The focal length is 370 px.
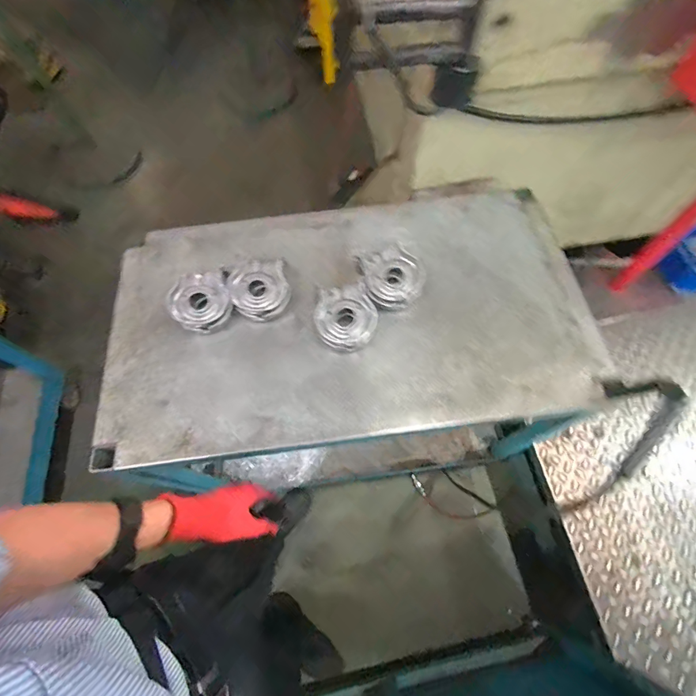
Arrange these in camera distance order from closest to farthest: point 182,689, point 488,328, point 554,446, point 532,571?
point 182,689 < point 488,328 < point 554,446 < point 532,571

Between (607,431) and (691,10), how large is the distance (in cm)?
88.5

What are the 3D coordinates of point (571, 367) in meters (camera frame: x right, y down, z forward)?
(0.383, 0.034, 0.633)

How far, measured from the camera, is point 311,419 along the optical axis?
0.624 metres

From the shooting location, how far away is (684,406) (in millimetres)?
1050

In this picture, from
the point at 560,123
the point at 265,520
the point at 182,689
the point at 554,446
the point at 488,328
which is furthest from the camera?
the point at 554,446

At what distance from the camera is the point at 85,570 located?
35.4 cm

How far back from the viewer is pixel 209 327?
0.684m

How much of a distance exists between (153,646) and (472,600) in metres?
1.211

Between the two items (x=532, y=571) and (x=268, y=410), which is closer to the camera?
(x=268, y=410)

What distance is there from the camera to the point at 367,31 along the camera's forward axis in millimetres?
521

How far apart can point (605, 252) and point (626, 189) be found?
212 mm

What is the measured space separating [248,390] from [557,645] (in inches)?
43.33

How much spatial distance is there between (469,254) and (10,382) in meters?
1.509

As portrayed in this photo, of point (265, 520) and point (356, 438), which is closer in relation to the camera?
point (265, 520)

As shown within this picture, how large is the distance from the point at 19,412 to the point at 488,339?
4.980 feet

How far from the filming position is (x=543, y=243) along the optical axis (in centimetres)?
79.5

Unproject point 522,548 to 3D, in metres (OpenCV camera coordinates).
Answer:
(0.568, 0.653, 1.203)

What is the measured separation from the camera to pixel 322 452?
1.102 meters

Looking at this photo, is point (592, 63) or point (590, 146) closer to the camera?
point (592, 63)

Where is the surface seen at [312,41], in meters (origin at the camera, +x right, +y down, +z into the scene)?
(-0.164, -1.424, 1.713)

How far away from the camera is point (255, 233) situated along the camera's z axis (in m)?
0.787

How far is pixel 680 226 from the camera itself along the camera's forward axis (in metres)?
1.003
